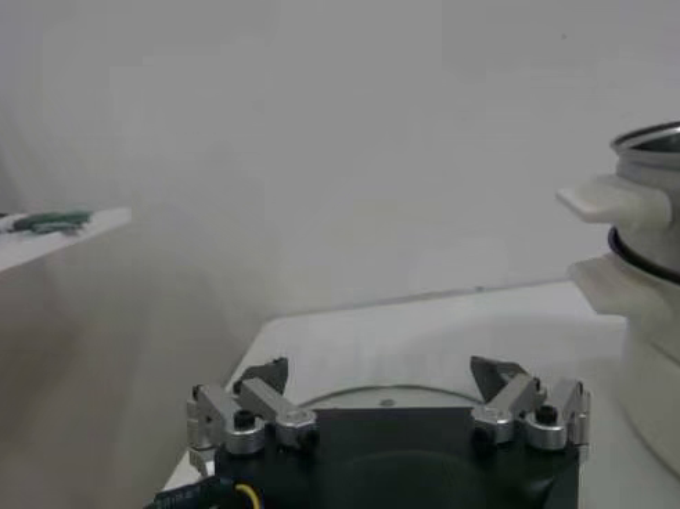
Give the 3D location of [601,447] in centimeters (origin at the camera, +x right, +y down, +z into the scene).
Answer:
(19.9, 14.7, 33.4)

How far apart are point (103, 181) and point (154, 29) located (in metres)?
0.224

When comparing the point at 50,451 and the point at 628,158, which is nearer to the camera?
the point at 628,158

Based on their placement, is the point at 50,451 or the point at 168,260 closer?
the point at 168,260

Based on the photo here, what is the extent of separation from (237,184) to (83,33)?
10.82 inches

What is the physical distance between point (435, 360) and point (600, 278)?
238 mm

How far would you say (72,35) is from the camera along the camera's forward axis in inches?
24.07

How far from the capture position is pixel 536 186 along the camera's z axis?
611 mm

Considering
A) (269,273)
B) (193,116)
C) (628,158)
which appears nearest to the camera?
(628,158)

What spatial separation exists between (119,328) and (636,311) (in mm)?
714

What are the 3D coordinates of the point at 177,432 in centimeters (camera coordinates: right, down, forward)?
(-27.8, 30.6, 78.6)

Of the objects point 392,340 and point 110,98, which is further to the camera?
point 110,98

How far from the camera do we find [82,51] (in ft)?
2.024

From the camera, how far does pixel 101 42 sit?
61.1 centimetres

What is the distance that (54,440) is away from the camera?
0.814 metres

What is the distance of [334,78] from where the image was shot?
0.595 m

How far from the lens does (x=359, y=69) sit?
58.9 cm

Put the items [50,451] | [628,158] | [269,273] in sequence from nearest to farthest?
[628,158], [269,273], [50,451]

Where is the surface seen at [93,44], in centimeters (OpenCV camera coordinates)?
(-32.6, -27.7, 61.2)

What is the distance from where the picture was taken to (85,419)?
0.796m

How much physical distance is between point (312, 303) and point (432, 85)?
0.352 metres

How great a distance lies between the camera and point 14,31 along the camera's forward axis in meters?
0.618

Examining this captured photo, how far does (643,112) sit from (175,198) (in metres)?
0.645
